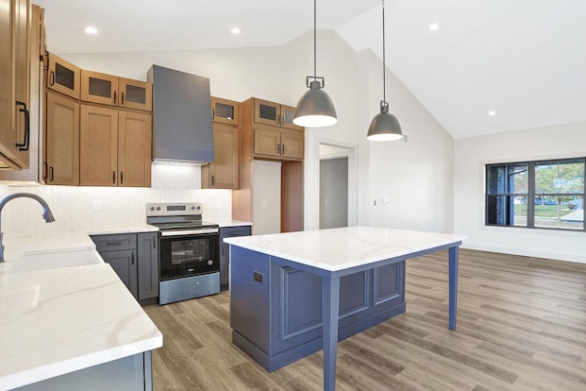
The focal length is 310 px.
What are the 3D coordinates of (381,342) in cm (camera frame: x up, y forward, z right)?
(-124, 266, 75)

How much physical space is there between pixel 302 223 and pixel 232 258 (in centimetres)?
236

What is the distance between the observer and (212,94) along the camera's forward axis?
4.47 meters

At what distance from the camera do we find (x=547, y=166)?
6464mm

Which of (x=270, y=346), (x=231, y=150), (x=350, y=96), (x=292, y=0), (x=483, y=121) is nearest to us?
(x=270, y=346)

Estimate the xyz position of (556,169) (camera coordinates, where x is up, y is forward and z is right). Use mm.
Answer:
(518, 6358, 5281)

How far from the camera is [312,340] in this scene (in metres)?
2.43

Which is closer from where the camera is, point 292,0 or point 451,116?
point 292,0

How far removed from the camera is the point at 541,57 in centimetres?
493

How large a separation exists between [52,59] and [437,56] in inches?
215

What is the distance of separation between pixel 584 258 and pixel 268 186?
5965mm

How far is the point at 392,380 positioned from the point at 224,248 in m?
2.43

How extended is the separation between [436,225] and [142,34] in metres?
6.52

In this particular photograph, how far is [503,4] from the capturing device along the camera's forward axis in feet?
14.0

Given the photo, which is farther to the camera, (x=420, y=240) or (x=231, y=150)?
(x=231, y=150)

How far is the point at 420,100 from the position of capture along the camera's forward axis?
675 cm

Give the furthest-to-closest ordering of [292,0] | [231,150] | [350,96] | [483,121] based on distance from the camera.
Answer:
1. [483,121]
2. [350,96]
3. [231,150]
4. [292,0]

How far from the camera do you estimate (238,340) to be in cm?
251

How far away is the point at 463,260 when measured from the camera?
6102mm

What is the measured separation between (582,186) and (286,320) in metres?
6.79

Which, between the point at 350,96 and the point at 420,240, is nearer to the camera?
the point at 420,240

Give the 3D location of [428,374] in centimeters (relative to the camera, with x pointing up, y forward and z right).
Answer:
(-124, 219, 94)

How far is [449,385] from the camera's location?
2.05 m
